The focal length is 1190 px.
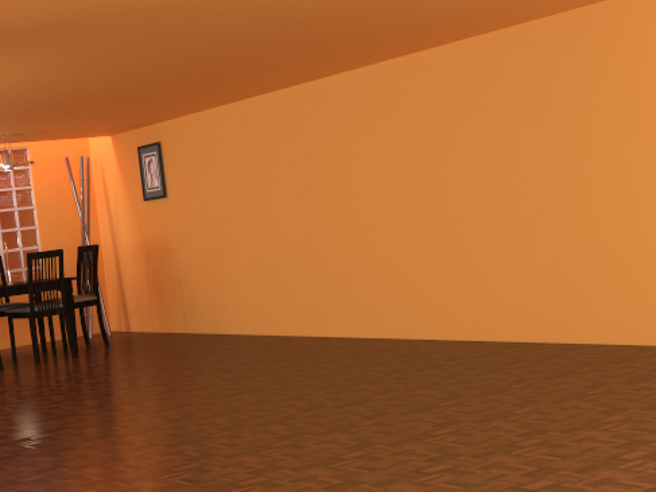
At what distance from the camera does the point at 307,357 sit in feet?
23.3

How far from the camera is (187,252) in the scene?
944cm

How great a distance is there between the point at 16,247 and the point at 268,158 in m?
2.89

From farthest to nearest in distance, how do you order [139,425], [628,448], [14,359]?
[14,359]
[139,425]
[628,448]

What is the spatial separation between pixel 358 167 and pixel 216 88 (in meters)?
1.05

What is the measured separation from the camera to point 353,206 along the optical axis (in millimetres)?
7764

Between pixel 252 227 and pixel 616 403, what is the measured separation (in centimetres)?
442

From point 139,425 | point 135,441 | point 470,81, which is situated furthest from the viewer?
point 470,81

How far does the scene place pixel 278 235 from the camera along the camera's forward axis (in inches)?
333

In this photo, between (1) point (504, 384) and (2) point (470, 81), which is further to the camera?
(2) point (470, 81)

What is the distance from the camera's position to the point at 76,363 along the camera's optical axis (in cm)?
820

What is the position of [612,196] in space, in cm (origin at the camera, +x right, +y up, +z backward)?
(141, 25, -617)

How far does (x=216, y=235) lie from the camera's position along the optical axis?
358 inches

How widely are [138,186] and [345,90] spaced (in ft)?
9.45

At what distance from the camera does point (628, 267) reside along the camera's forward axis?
6.15 meters

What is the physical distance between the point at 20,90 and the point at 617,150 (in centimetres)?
318

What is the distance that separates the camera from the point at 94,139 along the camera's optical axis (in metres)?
10.5

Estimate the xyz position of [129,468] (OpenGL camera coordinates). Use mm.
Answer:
(-723, -813, -4331)

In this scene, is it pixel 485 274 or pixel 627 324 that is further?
pixel 485 274

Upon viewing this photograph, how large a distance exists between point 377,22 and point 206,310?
4.07 m

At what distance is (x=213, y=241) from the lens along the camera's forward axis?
9130mm

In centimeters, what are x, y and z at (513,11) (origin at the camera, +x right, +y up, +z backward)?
(91, 116, -601)
